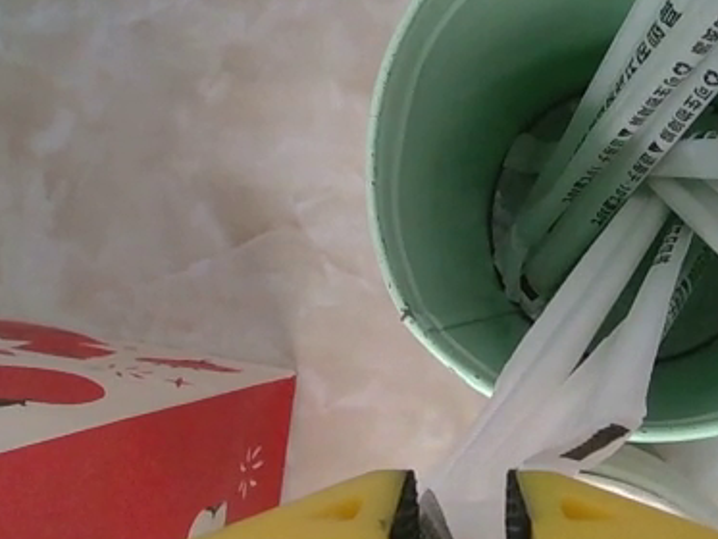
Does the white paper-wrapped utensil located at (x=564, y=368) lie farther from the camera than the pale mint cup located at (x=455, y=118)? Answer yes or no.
No
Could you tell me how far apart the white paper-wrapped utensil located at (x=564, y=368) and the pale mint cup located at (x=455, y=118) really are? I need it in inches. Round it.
3
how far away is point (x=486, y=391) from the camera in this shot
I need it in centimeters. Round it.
14
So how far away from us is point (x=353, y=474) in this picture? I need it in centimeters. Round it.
31
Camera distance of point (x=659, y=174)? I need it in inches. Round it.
7
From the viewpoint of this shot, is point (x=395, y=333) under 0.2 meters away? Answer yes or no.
No
